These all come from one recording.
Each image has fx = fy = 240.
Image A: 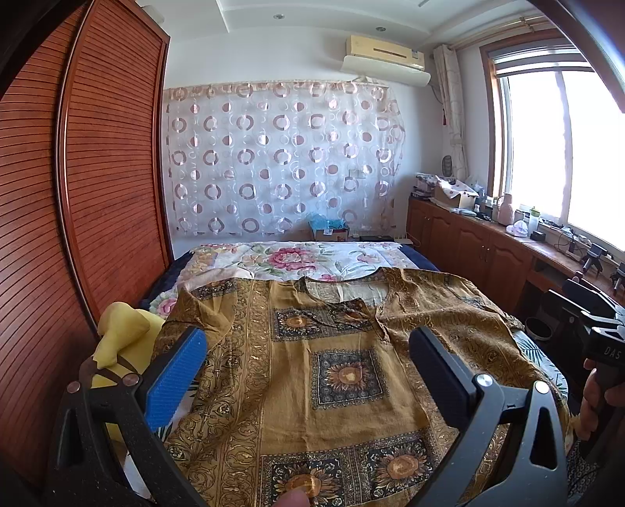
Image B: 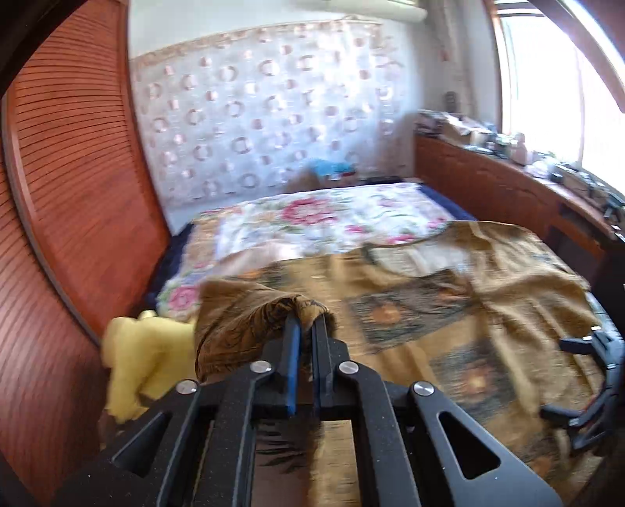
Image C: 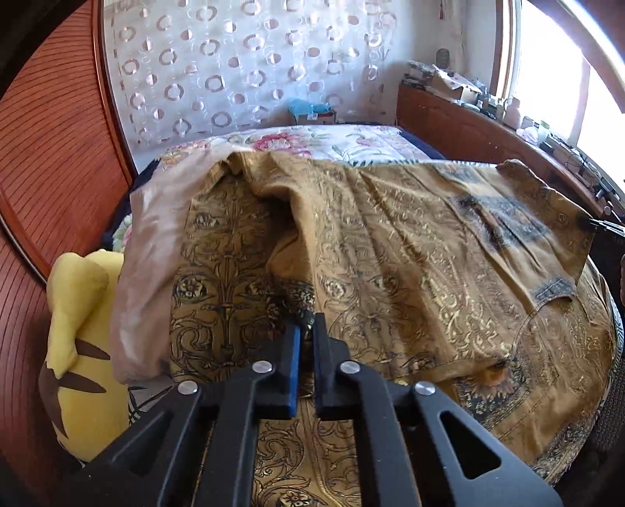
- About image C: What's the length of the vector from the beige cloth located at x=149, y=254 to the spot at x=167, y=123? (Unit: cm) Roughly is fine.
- 184 centimetres
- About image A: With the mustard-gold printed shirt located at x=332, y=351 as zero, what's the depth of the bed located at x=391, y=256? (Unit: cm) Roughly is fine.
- 110 centimetres
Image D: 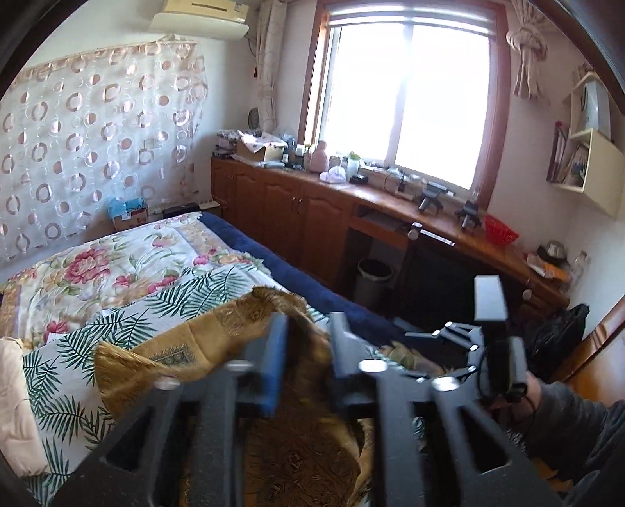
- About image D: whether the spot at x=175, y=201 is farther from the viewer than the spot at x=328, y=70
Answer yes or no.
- yes
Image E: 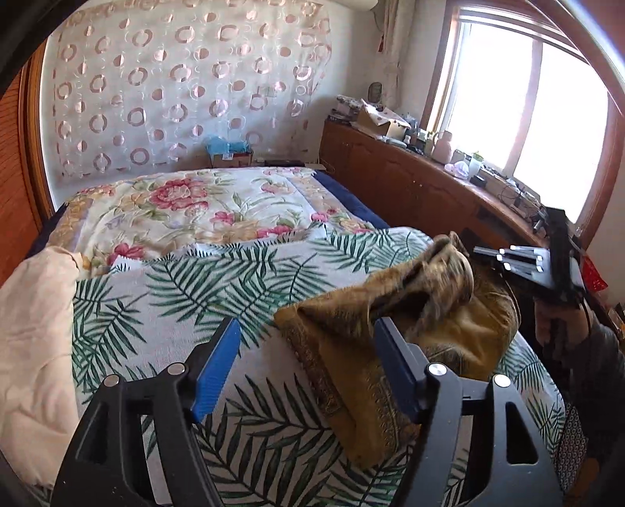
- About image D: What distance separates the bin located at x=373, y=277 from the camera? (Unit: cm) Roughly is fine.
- 139 centimetres
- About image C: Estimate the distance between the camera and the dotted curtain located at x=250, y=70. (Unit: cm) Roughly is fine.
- 129 centimetres
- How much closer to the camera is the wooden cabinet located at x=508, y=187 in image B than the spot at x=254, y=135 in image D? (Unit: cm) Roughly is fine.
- 69 centimetres
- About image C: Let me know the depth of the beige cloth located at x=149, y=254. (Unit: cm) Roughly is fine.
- 15 centimetres
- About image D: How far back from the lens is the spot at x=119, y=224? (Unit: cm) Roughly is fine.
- 132 centimetres
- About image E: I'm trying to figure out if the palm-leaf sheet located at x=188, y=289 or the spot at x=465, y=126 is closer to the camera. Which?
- the palm-leaf sheet located at x=188, y=289
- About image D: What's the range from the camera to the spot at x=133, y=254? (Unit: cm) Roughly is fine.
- 92 centimetres
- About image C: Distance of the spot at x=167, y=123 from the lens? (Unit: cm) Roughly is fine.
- 137 centimetres
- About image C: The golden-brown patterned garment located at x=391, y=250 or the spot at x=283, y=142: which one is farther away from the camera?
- the spot at x=283, y=142
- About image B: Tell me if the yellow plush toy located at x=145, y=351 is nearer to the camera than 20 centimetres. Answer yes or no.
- no
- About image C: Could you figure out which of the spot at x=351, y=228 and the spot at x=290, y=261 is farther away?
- the spot at x=351, y=228
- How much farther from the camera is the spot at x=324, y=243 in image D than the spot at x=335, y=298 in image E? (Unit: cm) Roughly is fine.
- 125 centimetres
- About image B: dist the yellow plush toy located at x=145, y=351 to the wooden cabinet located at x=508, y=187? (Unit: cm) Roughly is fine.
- 180 centimetres
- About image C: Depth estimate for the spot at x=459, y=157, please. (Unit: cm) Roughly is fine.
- 130 centimetres
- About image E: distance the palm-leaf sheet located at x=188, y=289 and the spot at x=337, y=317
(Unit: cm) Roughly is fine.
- 15 centimetres
